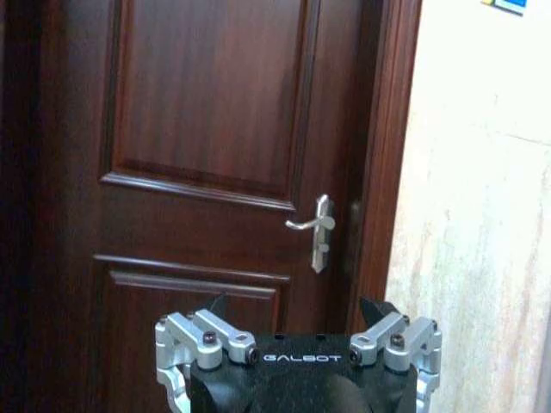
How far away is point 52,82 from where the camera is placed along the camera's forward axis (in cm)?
56.2

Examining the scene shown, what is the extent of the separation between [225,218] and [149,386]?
0.337m

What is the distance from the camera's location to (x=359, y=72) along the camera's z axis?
2.171 feet

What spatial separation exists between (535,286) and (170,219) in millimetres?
888

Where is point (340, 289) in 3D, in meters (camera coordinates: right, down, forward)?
(0.143, 0.138, 0.654)

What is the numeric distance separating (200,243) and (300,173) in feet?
0.854

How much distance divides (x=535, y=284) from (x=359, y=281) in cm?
47.5

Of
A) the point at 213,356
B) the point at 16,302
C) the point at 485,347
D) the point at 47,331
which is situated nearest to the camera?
the point at 213,356

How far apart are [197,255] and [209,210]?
81 millimetres

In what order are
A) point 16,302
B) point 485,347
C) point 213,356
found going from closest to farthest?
point 213,356, point 16,302, point 485,347

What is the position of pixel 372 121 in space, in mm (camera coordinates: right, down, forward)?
(199, -141, 600)

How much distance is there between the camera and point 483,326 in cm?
67.6

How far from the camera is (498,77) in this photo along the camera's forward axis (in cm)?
64.2

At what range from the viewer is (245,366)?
127mm

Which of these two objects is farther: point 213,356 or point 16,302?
point 16,302

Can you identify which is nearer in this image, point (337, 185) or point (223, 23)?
point (223, 23)

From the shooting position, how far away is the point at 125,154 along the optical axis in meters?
0.600

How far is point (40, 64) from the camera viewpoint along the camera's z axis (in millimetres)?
548

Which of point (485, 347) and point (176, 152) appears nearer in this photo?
point (176, 152)

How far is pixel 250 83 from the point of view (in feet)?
2.089

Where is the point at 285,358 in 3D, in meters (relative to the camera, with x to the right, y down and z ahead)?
(0.003, 0.051, 0.129)

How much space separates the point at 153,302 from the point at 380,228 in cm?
50.9

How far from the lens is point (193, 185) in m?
0.629
